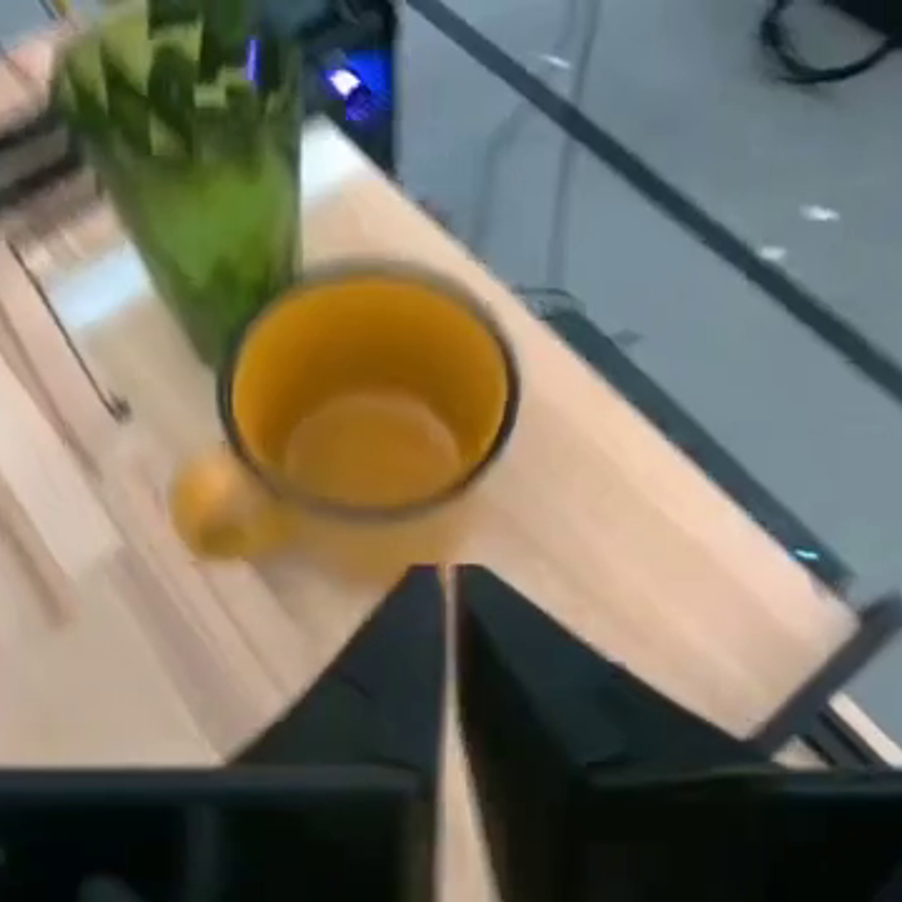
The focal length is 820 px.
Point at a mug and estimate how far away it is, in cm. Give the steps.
Position in the image: (372, 374)
Edges: (304, 550), (420, 272)
Apparent span = sqrt((420 - 304)^2 + (550 - 272)^2) = 301 px
Physical span: about 13.0 cm
Depth = focal length * physical span / apparent span = 820 * 13.0 / 301 = 35.4 cm
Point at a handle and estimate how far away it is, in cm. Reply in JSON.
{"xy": [231, 524], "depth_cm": 32.6}
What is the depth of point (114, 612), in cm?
51.3
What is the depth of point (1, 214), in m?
0.661
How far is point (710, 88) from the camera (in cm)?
177.3
